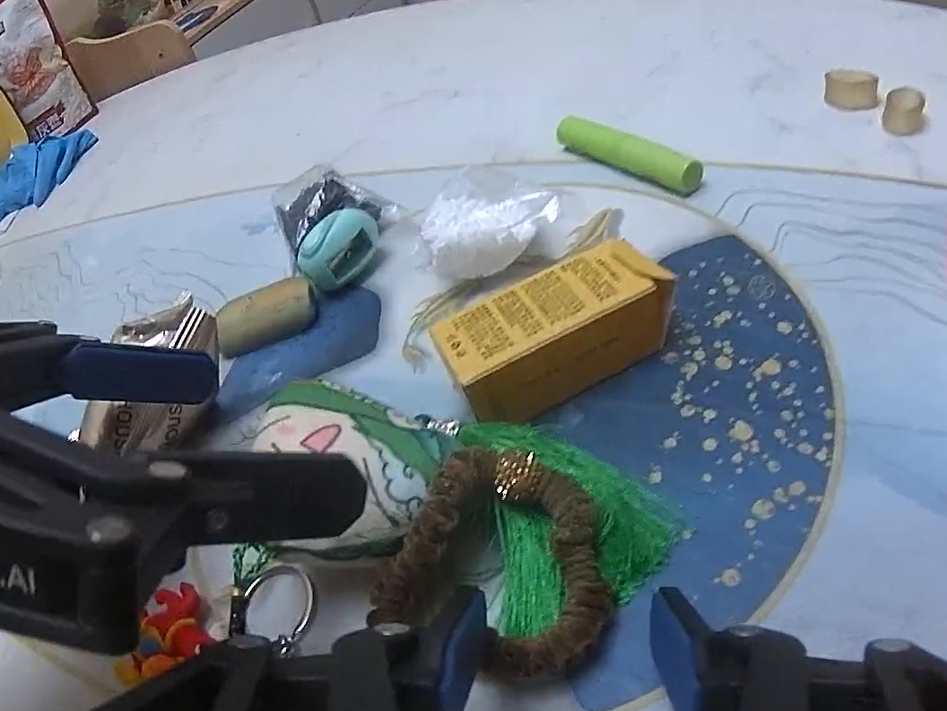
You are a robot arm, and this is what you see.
After rotating the image 180 degrees, does the green cylinder located at 646,159 appear to the left of the teal clip?

Yes.

Asked which side of the green cylinder located at 646,159 the teal clip is on, which answer would be a lie, right or left?

Right.

